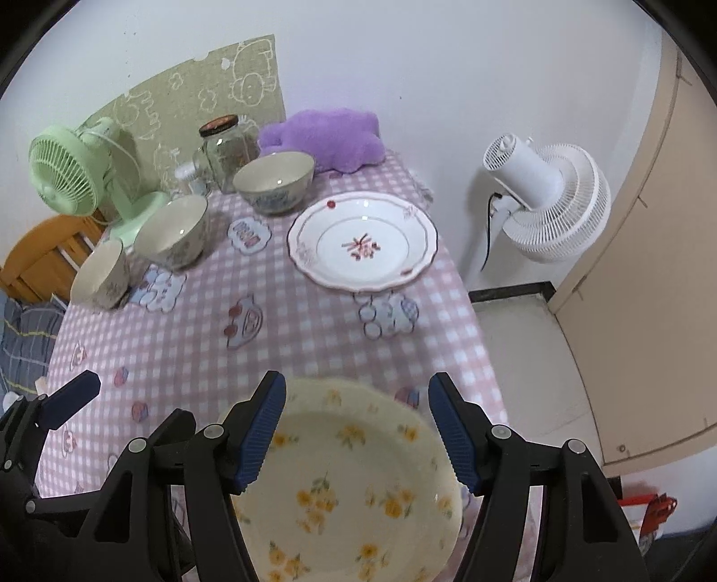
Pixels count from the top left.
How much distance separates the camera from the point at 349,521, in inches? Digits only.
6.7

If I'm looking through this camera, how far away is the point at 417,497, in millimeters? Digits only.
165

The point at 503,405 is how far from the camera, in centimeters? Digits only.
22.8

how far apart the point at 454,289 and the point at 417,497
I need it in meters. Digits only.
0.223

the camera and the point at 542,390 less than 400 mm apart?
no

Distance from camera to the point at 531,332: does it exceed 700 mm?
yes

